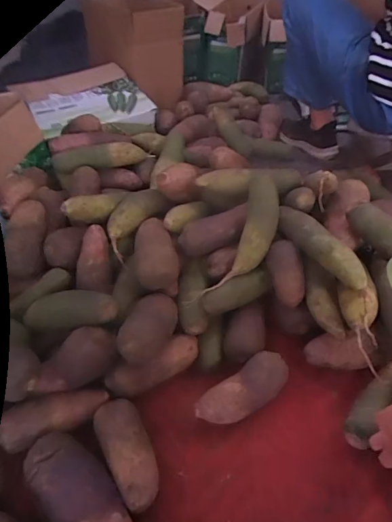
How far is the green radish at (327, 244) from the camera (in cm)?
69.1
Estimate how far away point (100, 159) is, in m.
0.90
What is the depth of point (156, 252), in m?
0.69
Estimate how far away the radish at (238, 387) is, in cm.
63.3
